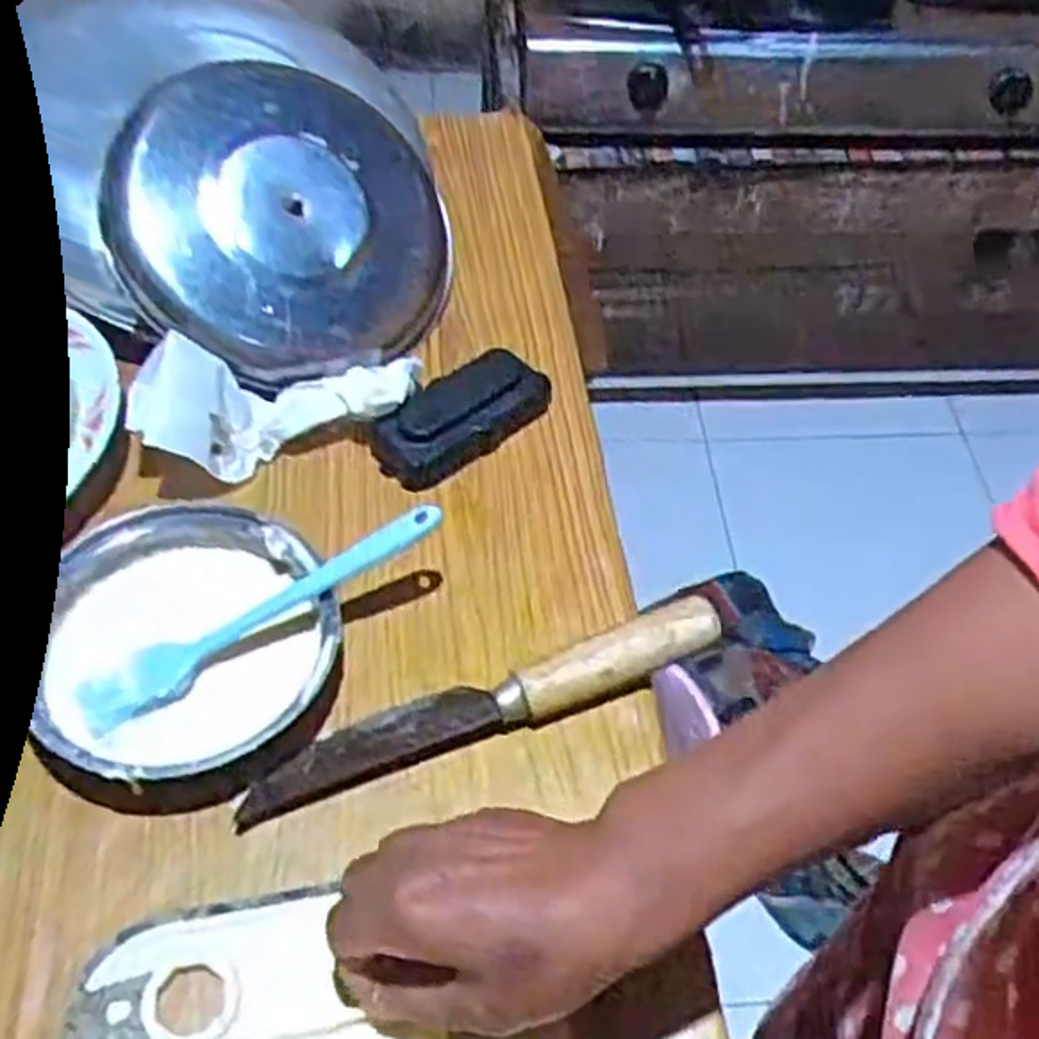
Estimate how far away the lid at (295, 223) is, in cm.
64.4
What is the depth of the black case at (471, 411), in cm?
62.3
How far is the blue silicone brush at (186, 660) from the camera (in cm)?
52.0
